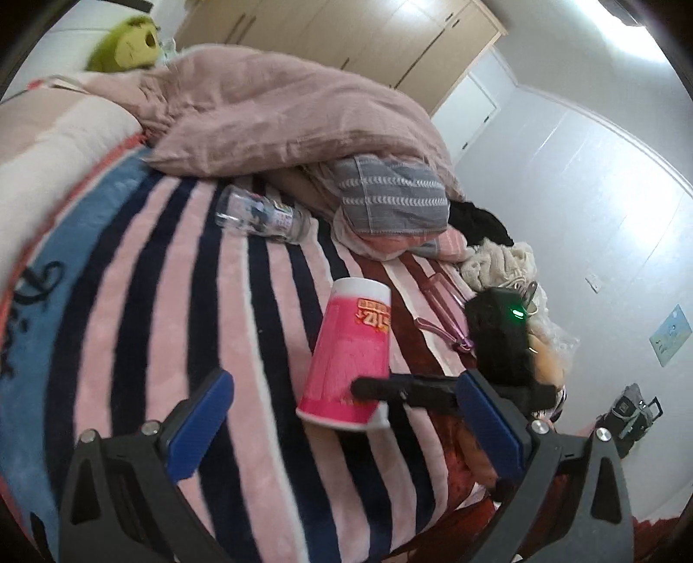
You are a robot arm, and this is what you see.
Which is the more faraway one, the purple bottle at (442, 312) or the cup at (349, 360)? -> My answer is the purple bottle.
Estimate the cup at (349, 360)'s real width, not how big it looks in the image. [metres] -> It's about 0.07 m across.
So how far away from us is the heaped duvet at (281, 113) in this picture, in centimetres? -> 44 cm, roughly.
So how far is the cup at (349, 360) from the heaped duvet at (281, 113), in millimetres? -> About 491 mm.
